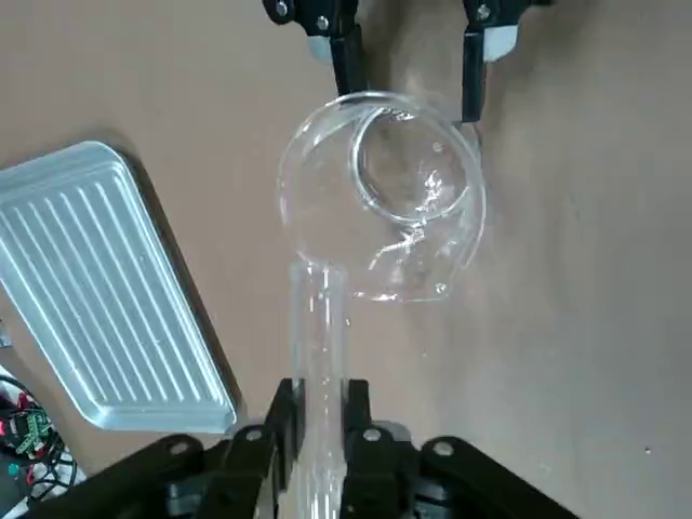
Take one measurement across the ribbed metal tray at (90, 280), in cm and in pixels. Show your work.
Actual size ≈ 25.7 cm
Edge pixels: (36, 159), (159, 430)
Size in pixels = √((159 − 36)² + (430 − 159)²) = 298 px
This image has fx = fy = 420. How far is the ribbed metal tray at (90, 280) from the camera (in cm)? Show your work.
Depth = focal length × actual size ÷ size in pixels = 420 × 25.7 ÷ 298 = 36.2 cm
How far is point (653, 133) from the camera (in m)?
0.197
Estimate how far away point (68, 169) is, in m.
0.304
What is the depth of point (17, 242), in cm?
35.6
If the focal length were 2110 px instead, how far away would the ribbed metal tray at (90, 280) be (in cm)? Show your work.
Depth = focal length × actual size ÷ size in pixels = 2110 × 25.7 ÷ 298 = 182.0 cm
